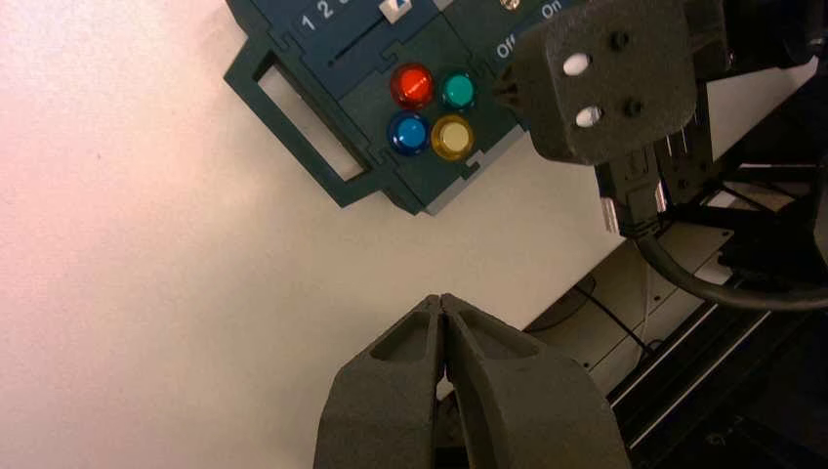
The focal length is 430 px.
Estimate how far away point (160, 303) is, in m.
0.37
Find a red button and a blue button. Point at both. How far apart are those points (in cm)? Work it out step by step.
Red button: at (412, 82), depth ≈ 29.5 cm
Blue button: at (409, 126), depth ≈ 30.1 cm
Gap across the image ≈ 2.9 cm
Depth gap = 30.1 − 29.5 = 0.6 cm
Distance = √(gap across the image² + depth gap²) = √(2.9² + 0.6²) = 3.0 cm
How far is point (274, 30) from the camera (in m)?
0.28
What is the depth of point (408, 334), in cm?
10.3
